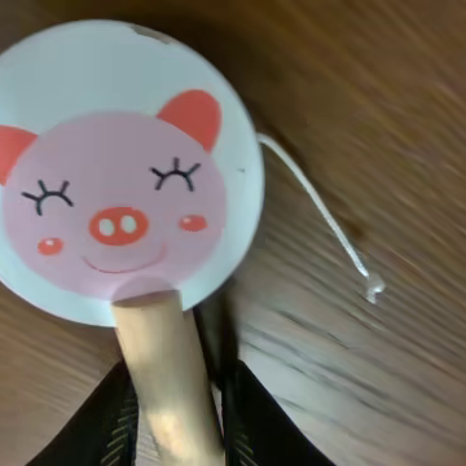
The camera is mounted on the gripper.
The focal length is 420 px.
Operator: The wooden handle stays where it is. Does the pig-faced rattle drum need to move up or down in the image to get there?
Robot: down
Operator: If the pig-faced rattle drum were moved to the right, would it end up farther from the gripper? Answer yes or no.
Robot: no
